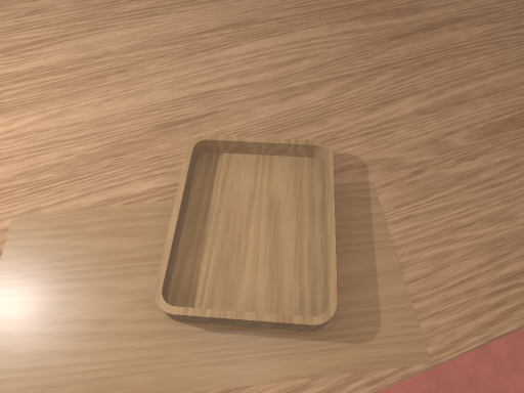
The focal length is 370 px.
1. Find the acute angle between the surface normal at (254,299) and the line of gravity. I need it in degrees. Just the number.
0
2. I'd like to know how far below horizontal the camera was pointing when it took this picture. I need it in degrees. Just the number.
59
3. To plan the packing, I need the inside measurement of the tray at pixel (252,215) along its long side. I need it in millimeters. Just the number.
217
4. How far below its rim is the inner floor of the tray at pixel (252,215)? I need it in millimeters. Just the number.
27
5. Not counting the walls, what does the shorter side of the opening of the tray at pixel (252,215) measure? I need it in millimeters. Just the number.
172
